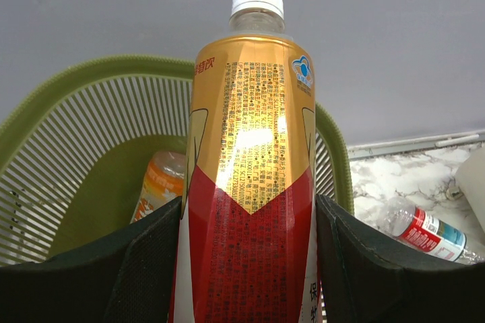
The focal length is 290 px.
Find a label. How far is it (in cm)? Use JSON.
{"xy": [430, 235], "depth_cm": 47.2}
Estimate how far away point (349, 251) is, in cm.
8.7
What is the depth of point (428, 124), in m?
0.619
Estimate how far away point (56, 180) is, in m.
0.247
